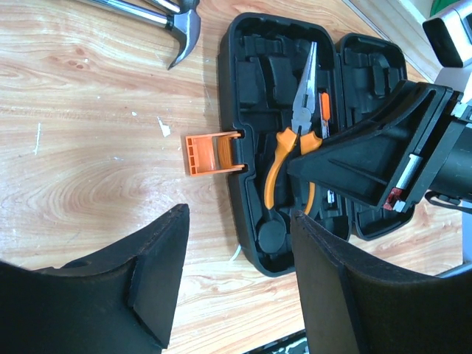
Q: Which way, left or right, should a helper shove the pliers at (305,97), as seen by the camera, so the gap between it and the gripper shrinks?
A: left
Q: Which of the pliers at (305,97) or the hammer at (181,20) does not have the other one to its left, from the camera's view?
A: the hammer
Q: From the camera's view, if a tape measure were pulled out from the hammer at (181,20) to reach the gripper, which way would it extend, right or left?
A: right
